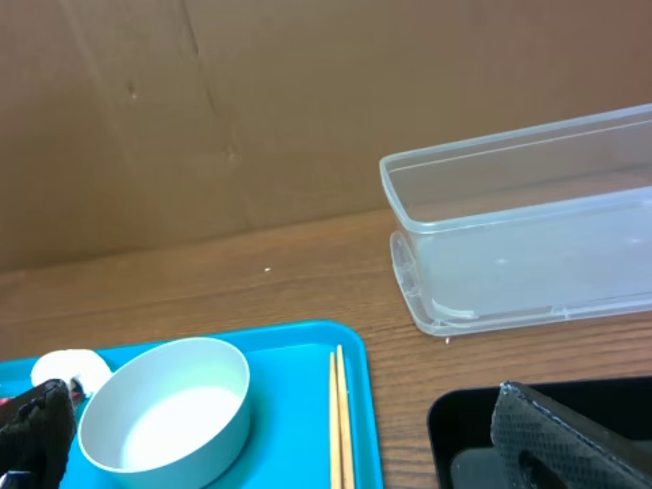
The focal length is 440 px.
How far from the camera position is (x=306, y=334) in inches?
15.59

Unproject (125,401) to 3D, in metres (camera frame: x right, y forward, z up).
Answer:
(-0.154, 0.325, -0.121)

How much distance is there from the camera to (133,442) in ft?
1.035

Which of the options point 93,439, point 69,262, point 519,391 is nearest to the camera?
point 519,391

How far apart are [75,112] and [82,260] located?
241 mm

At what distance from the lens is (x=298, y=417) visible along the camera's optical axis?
1.069 ft

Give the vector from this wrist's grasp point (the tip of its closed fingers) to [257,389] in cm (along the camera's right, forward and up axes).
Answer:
(-4.7, 26.5, -8.5)

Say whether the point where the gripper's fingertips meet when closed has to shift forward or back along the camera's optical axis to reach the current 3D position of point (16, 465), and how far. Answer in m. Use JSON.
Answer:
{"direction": "back", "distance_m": 0.023}

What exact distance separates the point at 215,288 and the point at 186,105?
24.5cm

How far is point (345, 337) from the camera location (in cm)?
38.1

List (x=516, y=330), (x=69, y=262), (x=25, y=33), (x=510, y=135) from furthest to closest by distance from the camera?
(x=69, y=262) > (x=25, y=33) > (x=510, y=135) > (x=516, y=330)

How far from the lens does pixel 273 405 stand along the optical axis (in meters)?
0.340

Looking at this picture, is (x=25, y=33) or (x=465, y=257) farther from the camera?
(x=25, y=33)

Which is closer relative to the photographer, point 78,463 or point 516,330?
point 78,463

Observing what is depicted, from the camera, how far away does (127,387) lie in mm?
328

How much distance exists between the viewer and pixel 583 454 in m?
0.072

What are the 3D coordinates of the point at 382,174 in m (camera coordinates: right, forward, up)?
(0.055, 0.451, 0.070)

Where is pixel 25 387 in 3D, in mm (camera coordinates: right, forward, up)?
(-298, 406, -142)

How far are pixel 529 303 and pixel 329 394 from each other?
17.9 centimetres

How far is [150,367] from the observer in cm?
34.0

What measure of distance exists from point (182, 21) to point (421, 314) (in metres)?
0.435

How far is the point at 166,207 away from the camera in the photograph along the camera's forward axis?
2.077 feet

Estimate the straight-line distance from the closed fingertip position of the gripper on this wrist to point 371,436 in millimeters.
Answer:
214

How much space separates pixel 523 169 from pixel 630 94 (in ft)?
0.667

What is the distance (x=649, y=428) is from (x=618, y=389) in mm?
37

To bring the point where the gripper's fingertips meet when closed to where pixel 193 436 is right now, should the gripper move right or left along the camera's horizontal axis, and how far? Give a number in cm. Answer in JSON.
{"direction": "left", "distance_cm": 8.9}

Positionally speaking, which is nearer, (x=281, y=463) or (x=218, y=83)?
(x=281, y=463)
